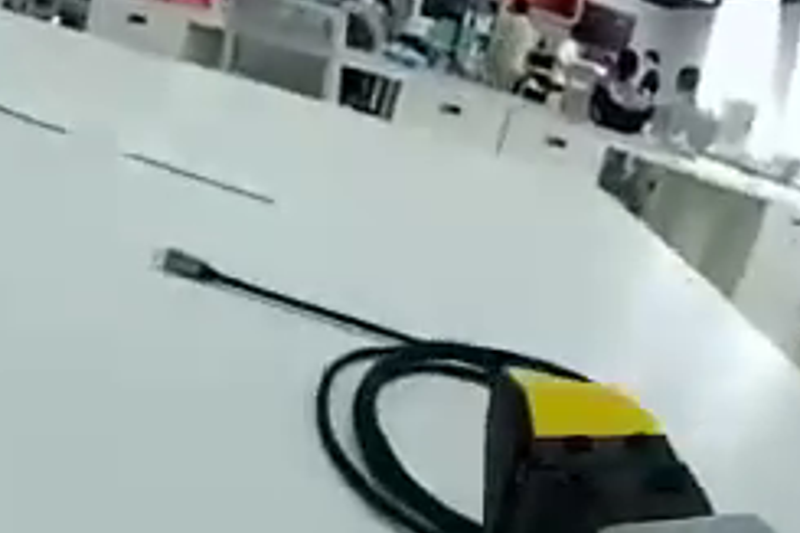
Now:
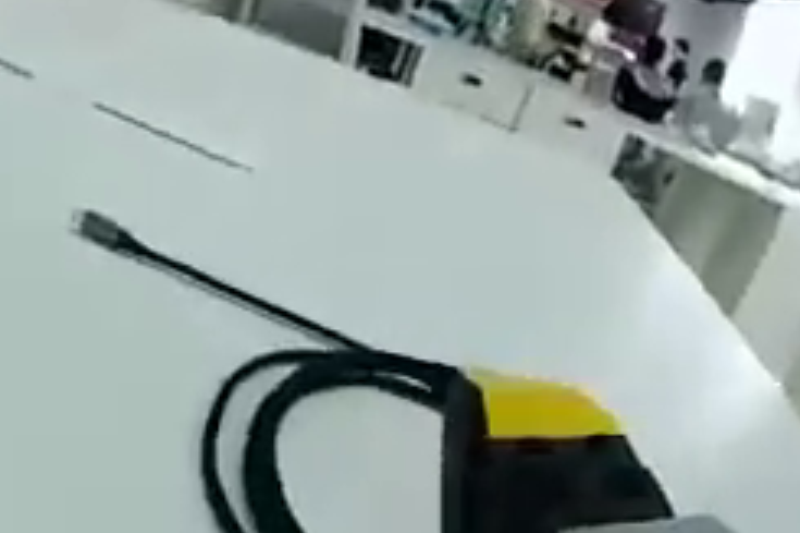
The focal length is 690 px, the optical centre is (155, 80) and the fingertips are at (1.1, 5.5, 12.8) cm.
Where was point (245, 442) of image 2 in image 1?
[353, 419]
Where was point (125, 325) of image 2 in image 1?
[208, 343]
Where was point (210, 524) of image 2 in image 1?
[343, 485]
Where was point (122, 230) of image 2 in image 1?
[203, 263]
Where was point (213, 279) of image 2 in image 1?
[288, 298]
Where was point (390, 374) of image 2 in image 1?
[447, 361]
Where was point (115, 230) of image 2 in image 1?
[197, 264]
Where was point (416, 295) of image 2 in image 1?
[451, 298]
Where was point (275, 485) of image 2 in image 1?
[387, 449]
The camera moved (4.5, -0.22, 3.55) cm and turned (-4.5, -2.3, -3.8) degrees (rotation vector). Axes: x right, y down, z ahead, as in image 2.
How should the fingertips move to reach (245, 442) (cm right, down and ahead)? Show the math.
Match in image 1: (353, 419)
Lens distortion: too large to triangulate
Depth by eye ≈ 19.2 cm
Right of the camera ≈ 2.8 cm
Down from the camera ≈ 11.2 cm
Offset = (right, down, depth) - fingertips = (2.8, 11.2, 19.2) - (1.1, 5.5, 12.8) = (1.7, 5.7, 6.4) cm
Would the fingertips close on that exact spot? no
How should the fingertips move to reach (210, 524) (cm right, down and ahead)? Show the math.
Match in image 1: (343, 485)
Lens distortion: too large to triangulate
Depth by eye ≈ 16.2 cm
Right of the camera ≈ 1.5 cm
Down from the camera ≈ 12.3 cm
Offset = (right, down, depth) - fingertips = (1.5, 12.3, 16.2) - (1.1, 5.5, 12.8) = (0.4, 6.8, 3.4) cm
Would the fingertips close on that exact spot? no
